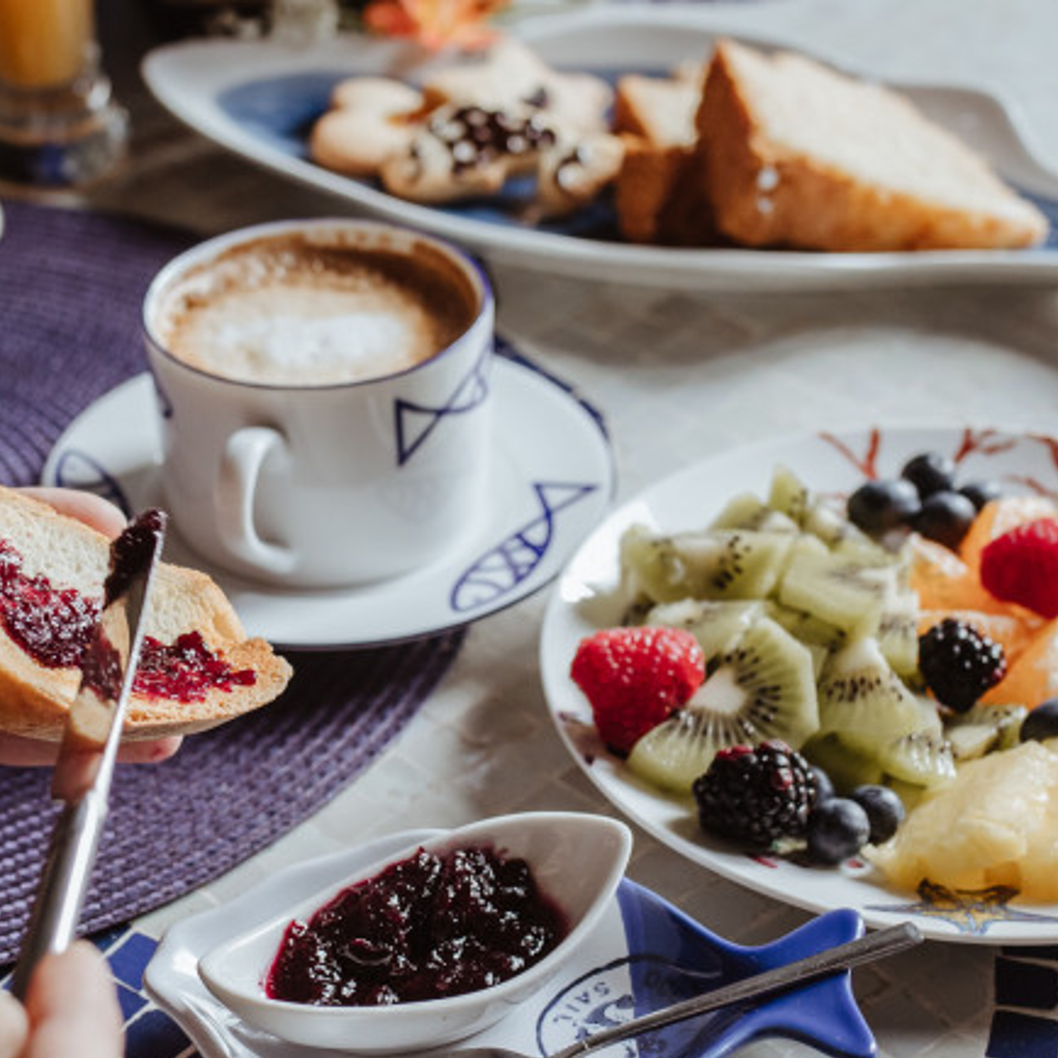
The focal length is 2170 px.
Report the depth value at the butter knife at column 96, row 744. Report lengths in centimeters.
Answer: 42.8 cm.
